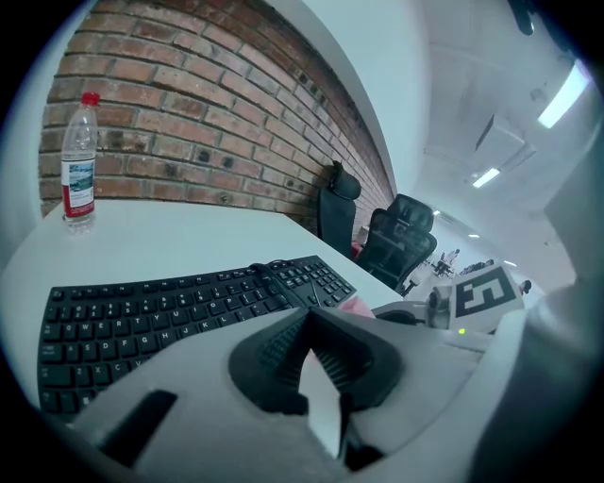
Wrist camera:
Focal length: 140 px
The real-world distance between point (297, 195) and point (226, 230) is approximately 455 millimetres.
Point (249, 204) sits 534 millimetres from the camera.
The nearer to the camera, of point (418, 230) and point (300, 156), is point (300, 156).
The depth of point (297, 195) is 703 millimetres.
